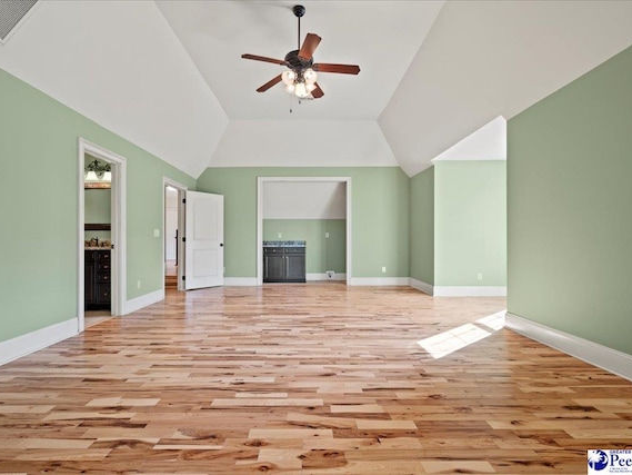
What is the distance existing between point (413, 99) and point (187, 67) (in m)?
3.28

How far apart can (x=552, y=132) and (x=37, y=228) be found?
4.89m

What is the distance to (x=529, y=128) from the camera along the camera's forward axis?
12.0 feet

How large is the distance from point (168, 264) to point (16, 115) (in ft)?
31.9

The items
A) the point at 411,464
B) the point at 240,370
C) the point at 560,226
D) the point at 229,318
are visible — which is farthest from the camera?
the point at 229,318

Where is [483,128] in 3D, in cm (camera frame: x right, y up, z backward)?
(227, 148, -469)

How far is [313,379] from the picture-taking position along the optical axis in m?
2.43

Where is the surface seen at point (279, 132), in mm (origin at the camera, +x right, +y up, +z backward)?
(-757, 2132, -6927)

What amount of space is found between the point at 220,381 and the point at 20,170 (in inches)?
97.5

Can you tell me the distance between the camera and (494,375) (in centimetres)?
257

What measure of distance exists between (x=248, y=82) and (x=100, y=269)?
345 centimetres

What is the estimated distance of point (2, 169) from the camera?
2655 millimetres

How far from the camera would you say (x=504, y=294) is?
6.27 metres

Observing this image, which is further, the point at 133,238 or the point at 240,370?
the point at 133,238

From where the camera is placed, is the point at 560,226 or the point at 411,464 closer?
the point at 411,464

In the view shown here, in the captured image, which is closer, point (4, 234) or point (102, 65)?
point (4, 234)

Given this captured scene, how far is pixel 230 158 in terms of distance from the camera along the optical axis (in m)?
7.41

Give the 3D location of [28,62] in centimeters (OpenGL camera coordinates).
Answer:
(-239, 145, -275)

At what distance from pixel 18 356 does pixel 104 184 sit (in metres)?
3.02

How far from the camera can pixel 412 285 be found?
749 centimetres

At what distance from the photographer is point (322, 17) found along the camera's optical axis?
11.9 ft

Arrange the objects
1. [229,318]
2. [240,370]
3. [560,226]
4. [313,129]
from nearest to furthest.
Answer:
1. [240,370]
2. [560,226]
3. [229,318]
4. [313,129]

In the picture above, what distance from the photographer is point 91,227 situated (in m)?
5.09
